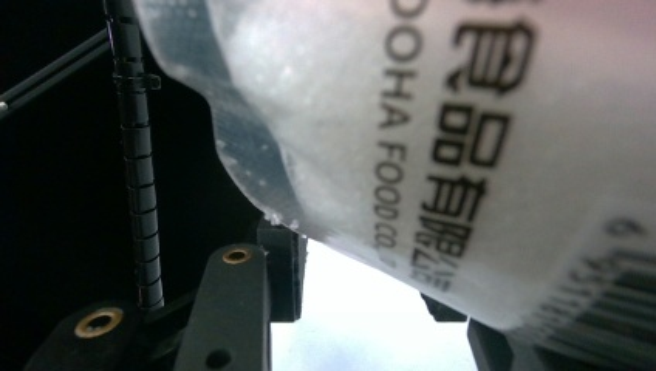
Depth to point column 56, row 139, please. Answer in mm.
740
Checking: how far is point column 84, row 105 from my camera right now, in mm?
743
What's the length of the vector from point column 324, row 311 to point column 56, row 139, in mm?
769
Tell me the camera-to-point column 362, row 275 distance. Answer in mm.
315
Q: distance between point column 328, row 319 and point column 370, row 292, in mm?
44
